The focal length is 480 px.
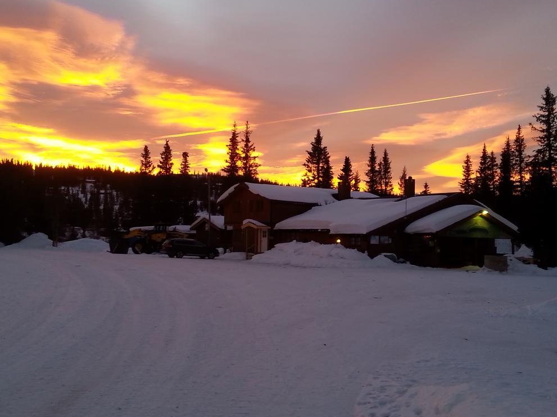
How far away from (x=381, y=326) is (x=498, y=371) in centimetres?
458

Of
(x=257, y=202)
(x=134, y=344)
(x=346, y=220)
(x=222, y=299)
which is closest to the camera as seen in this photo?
(x=134, y=344)

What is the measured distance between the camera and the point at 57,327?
10915 millimetres

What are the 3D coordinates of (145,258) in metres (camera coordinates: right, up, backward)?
(-10.75, -4.06, -38.94)

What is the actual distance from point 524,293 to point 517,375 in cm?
1328

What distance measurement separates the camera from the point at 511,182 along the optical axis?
242 ft

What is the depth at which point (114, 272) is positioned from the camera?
24.1 meters

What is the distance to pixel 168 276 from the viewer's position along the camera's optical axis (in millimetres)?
22594

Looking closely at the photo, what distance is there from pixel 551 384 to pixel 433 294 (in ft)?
38.8

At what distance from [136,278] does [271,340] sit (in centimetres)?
1291

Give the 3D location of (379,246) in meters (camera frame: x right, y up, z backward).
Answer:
(8.12, -3.03, -38.52)

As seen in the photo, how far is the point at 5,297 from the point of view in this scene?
48.6 ft

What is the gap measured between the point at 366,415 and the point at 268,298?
10576 millimetres

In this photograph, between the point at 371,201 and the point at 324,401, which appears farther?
the point at 371,201

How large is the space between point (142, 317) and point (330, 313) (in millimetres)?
5293

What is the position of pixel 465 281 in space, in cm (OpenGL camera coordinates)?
(928, -363, -2382)

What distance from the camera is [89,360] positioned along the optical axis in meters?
8.42

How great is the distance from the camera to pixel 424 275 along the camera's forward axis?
27179 mm

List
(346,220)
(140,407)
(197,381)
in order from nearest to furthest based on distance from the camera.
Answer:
(140,407) → (197,381) → (346,220)

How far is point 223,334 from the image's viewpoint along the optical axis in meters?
10.7

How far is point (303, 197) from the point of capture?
5131cm

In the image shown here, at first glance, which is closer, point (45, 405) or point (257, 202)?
point (45, 405)
